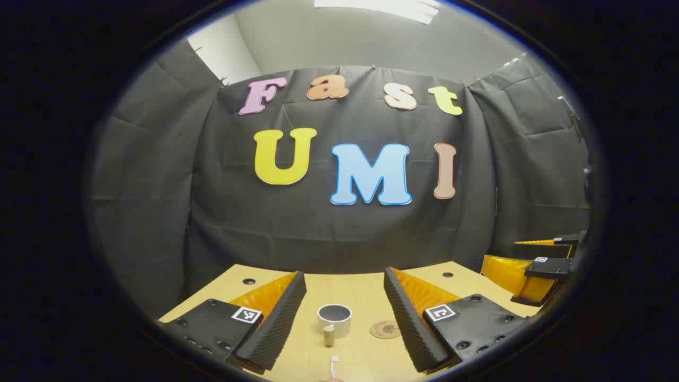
quick check: the surface at column 278, row 168 or the table located at column 365, row 297 closer to cam? Answer: table located at column 365, row 297
quick check: the surface at column 477, row 245 or the surface at column 323, row 81 closer to cam? Answer: surface at column 477, row 245
Give the depth of the surface at column 282, row 107 relative to the camera. Answer in centimeters. Answer: 65.2
Is the surface at column 398, row 213 less than 39 cm out from the lens? Answer: No
Estimate depth: the surface at column 427, row 249. Answer in centimeters. Answer: 67.7
What's the depth of the surface at column 267, row 116 in this frame in centimeters? Answer: 65.9
